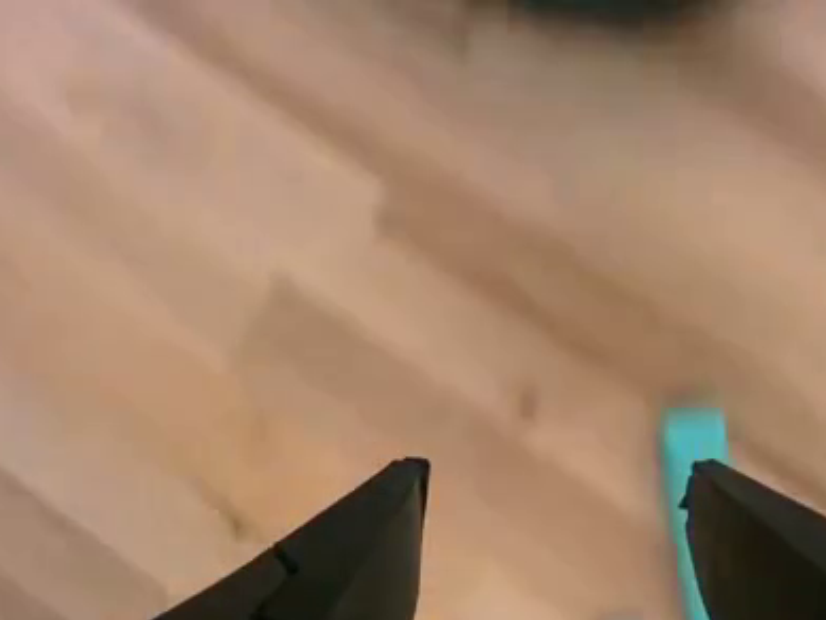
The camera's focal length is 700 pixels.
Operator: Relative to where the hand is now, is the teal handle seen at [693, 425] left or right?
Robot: Relative to the end effector, the teal handle seen at [693, 425] falls on the right.
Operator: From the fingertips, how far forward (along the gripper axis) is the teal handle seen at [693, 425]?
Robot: The teal handle seen at [693, 425] lies ahead of the gripper tips, along the gripper axis, by 97 millimetres.
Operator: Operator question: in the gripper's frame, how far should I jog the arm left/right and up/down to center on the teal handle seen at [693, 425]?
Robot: The sideways and vertical offset from the gripper's axis to the teal handle seen at [693, 425] is 47 millimetres right and 31 millimetres down.
